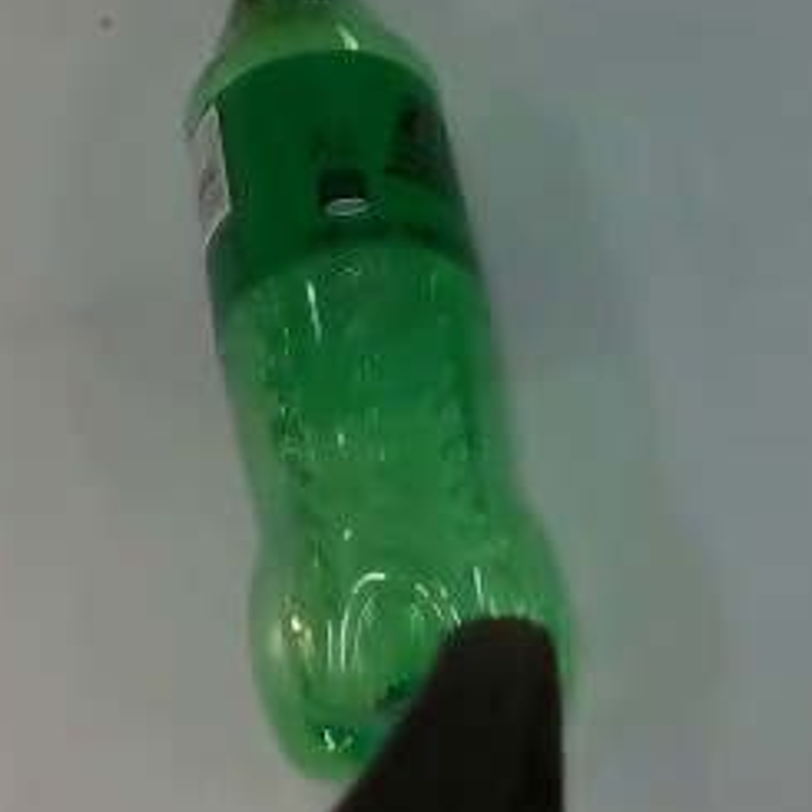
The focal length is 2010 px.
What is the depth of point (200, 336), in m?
0.49
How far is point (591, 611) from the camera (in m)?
0.44
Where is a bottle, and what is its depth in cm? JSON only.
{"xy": [402, 538], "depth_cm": 36.9}
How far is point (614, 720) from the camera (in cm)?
41.9
